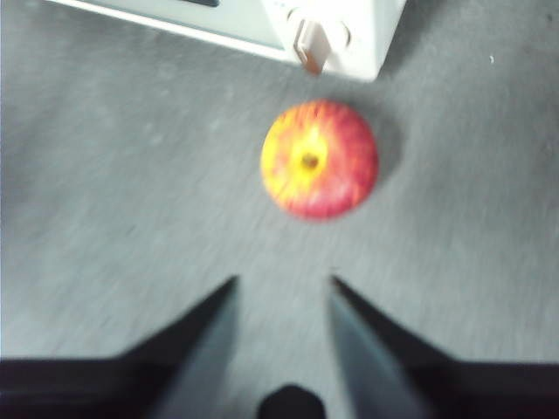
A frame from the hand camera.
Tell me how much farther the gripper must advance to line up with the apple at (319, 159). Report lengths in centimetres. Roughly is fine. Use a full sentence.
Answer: The fingertips would draw level with the apple at (319, 159) after a forward move of 11 cm.
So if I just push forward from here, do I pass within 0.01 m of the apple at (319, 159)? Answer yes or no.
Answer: No
